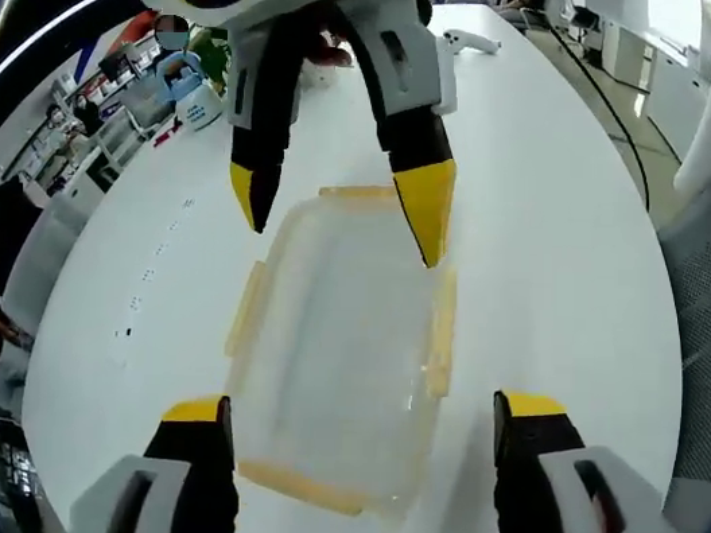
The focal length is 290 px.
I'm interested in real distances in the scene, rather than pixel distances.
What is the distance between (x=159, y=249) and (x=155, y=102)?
2.79 metres

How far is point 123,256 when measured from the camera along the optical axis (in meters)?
0.37

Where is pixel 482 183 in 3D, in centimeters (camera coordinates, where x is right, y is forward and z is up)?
(12.4, 25.1, 8.1)

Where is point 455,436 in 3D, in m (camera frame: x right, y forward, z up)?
(0.063, 0.150, -0.109)

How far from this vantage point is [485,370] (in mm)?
168

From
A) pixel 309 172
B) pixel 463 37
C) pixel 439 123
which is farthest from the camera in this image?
pixel 463 37

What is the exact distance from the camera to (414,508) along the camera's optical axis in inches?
5.11

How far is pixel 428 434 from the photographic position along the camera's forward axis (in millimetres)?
156

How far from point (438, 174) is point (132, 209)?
0.61m

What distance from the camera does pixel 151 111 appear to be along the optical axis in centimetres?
190.5

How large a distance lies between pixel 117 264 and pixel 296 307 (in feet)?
1.25

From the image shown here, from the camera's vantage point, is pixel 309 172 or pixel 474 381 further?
pixel 309 172

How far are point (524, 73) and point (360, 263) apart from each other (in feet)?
1.62

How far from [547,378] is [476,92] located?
0.40 metres

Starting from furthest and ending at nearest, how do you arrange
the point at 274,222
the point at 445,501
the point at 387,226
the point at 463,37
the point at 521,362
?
the point at 463,37
the point at 274,222
the point at 387,226
the point at 521,362
the point at 445,501

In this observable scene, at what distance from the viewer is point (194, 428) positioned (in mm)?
72

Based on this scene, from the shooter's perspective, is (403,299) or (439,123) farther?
(403,299)

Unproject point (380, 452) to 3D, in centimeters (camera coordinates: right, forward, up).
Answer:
(1.5, 15.6, -12.1)

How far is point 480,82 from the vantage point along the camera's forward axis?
369 millimetres

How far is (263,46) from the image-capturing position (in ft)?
0.35

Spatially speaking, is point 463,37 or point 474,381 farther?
point 463,37

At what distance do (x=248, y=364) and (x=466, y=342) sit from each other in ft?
0.56

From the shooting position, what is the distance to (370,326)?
0.21 m
